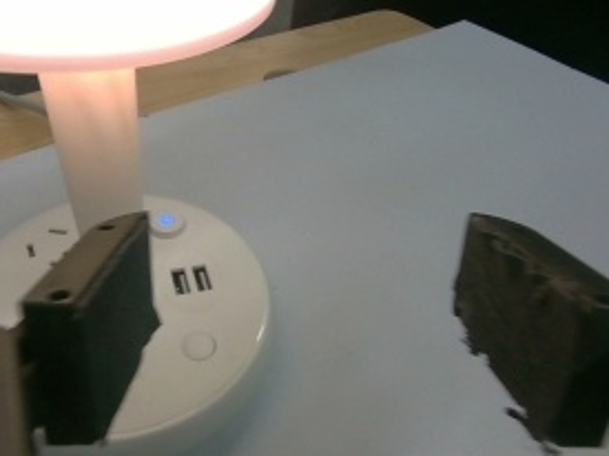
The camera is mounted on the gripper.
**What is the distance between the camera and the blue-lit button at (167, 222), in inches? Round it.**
approx. 8 in

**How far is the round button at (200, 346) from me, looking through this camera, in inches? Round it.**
approx. 7 in

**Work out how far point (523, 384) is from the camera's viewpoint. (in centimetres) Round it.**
approx. 8 cm

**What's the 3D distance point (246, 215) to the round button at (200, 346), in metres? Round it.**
approx. 0.11 m

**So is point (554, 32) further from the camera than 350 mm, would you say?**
yes

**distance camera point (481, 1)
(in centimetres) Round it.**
approx. 67 cm

